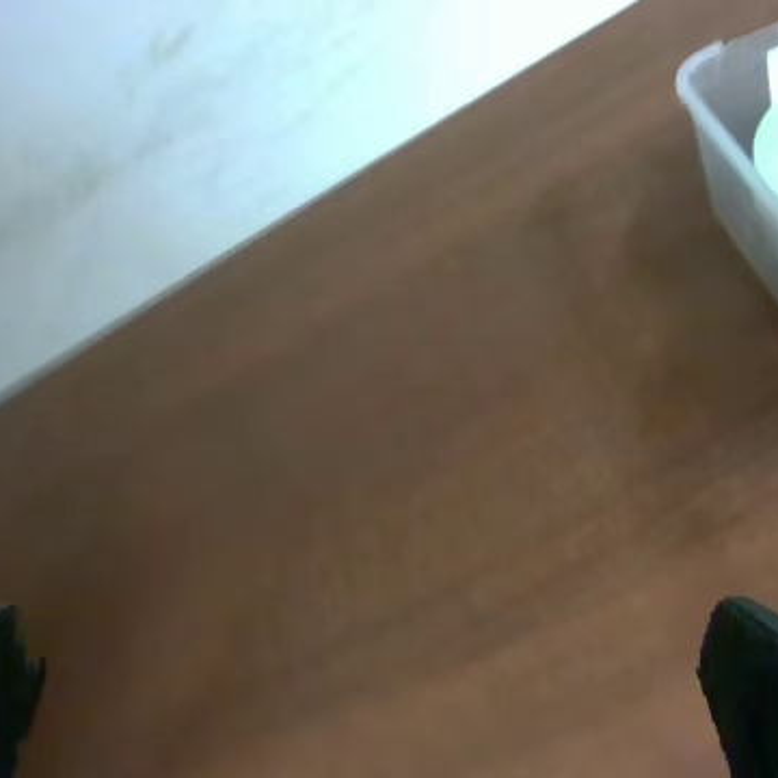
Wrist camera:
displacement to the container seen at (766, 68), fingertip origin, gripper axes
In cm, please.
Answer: Travel 19.8 cm to the right, 6.4 cm up and 32.1 cm forward.
